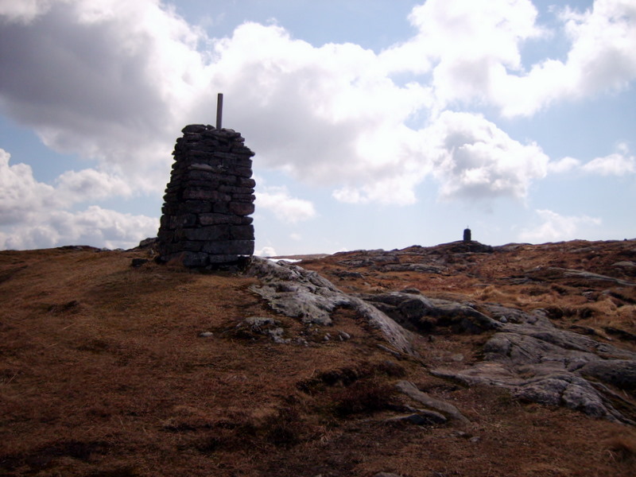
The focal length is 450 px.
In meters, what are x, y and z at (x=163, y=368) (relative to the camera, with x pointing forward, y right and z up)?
(8.05, -2.79, -2.35)

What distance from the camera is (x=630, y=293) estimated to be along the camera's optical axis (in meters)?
21.1

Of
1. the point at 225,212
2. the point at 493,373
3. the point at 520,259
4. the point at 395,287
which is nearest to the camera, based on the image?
the point at 493,373

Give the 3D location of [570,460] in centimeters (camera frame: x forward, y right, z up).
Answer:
(607, 343, -302)

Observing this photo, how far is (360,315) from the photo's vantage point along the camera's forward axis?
11531 mm

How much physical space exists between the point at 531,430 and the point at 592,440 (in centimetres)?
83

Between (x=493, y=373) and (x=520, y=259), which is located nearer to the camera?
(x=493, y=373)

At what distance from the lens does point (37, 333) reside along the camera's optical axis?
9445 millimetres

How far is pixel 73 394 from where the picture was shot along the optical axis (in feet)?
22.8

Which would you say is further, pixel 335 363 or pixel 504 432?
pixel 335 363

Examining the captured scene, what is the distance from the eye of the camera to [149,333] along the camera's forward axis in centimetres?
967

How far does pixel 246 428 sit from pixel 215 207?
10.2 meters

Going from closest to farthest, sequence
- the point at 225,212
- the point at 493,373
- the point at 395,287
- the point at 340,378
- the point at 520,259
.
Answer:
the point at 340,378 → the point at 493,373 → the point at 225,212 → the point at 395,287 → the point at 520,259

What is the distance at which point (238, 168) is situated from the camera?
52.9 ft

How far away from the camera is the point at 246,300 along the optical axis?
11727 millimetres

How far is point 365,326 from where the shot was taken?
36.0 ft

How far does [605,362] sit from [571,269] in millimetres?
21112

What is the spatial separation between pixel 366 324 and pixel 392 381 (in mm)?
2673

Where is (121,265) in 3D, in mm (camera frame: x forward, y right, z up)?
(16391, -7231, -1008)

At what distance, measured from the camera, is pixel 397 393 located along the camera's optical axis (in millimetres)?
7977

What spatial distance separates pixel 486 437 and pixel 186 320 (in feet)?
22.1

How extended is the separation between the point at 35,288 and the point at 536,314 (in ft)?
54.0

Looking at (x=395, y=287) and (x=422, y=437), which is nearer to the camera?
(x=422, y=437)
